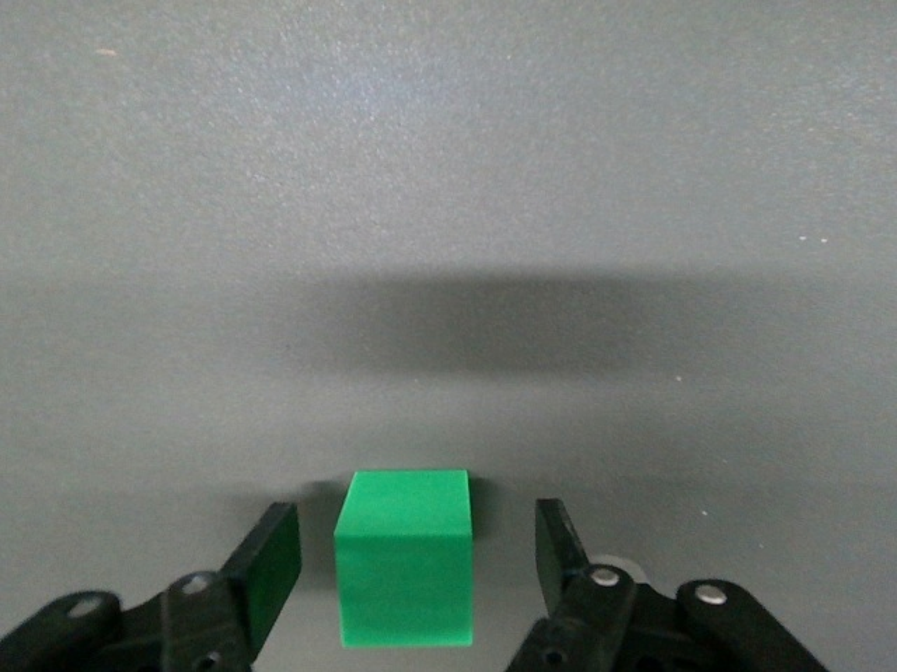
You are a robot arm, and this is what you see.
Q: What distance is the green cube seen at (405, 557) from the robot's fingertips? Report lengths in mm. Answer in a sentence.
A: Distance from the claw tips to the green cube seen at (405, 557) is estimated at 31 mm.
